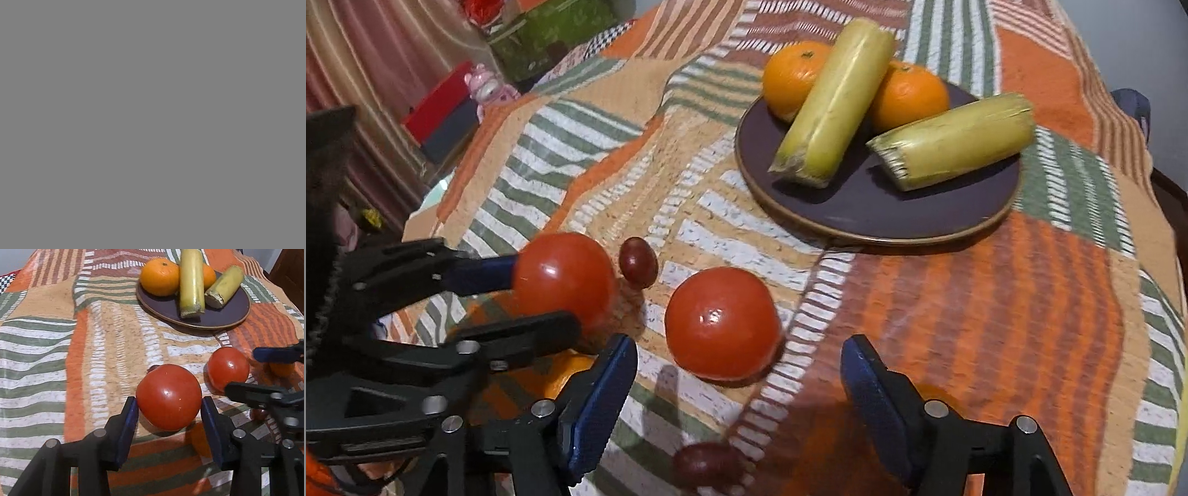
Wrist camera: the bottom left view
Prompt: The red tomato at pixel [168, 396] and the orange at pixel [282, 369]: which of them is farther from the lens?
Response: The orange.

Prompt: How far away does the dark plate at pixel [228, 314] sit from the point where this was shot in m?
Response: ~0.23 metres.

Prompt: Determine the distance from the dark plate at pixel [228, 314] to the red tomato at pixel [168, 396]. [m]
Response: ~0.19 metres.

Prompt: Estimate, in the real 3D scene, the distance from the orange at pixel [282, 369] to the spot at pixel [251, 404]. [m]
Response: ~0.10 metres.

